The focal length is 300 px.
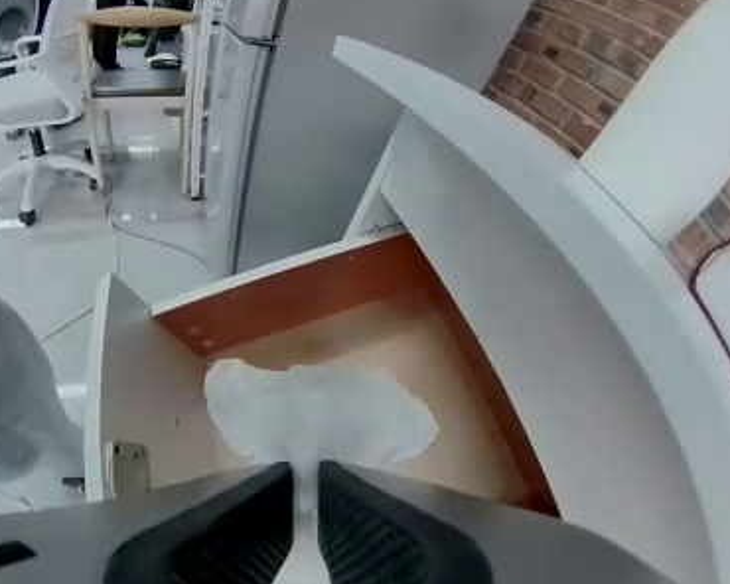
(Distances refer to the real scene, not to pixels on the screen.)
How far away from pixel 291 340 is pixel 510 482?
0.26 m

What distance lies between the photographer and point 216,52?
0.61 meters

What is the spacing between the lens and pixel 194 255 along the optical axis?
87.2 centimetres

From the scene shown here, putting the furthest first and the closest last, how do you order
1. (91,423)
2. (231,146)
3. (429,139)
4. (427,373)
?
(231,146)
(427,373)
(429,139)
(91,423)

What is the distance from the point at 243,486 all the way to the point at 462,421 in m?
0.24

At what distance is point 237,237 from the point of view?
2.358ft

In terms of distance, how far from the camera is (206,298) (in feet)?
0.75

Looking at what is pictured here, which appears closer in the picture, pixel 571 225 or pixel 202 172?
pixel 571 225

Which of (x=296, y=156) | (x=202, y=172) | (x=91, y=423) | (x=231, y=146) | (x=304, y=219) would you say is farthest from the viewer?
(x=202, y=172)

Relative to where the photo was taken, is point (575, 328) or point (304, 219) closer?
point (575, 328)

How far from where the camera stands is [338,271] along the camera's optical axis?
27.1 cm

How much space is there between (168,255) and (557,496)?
1.04 metres

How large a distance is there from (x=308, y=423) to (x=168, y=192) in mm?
1246

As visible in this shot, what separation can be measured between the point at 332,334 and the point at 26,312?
89.8 centimetres

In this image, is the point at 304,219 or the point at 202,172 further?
the point at 202,172

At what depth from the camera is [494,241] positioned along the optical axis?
0.487ft

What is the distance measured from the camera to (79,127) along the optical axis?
40.30 inches

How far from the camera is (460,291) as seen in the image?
0.17 meters

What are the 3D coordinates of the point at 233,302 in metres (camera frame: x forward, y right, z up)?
(0.248, -0.116, -0.009)

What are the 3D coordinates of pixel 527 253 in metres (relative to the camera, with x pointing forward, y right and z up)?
(0.133, 0.074, 0.018)

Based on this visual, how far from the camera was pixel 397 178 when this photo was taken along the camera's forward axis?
0.21 metres

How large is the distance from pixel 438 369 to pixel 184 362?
0.842 ft

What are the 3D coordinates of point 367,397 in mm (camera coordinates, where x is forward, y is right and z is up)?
(125, 2, -45)
